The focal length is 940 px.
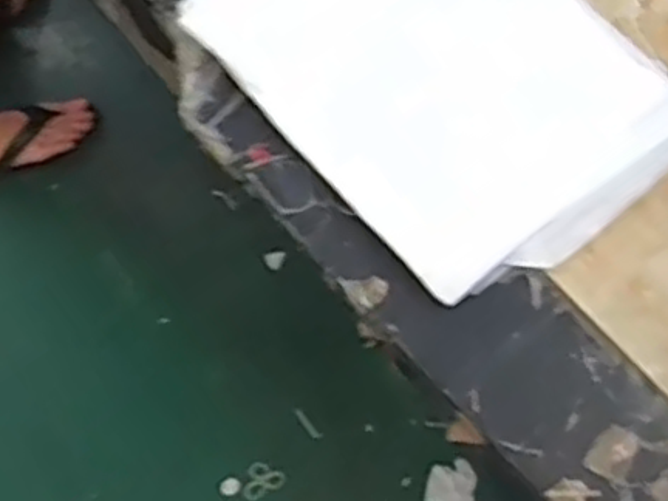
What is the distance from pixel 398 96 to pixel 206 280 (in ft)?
2.885

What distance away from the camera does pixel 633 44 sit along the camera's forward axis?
0.607 metres

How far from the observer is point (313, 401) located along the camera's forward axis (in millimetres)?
1311

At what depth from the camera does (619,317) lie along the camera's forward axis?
534 millimetres

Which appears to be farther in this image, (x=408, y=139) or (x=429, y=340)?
(x=408, y=139)

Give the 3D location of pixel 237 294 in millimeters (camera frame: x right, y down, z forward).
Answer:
(-130, 59, 1436)

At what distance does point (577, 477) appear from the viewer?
0.516m

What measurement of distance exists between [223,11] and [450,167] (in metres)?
0.189

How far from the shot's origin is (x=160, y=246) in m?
1.549

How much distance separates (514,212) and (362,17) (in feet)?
0.607

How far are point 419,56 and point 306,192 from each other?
0.403 ft

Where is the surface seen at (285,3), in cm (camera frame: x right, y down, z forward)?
(-3.2, -17.2, 66.2)

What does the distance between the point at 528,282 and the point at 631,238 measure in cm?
6.8

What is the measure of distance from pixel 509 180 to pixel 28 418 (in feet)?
3.488

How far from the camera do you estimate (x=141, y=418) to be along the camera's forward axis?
1.402 m

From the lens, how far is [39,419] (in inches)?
57.86

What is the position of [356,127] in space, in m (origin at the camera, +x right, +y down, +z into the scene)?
(0.017, -0.083, 0.634)

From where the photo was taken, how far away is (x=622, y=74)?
0.595 m

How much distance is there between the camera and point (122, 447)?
1.387 meters
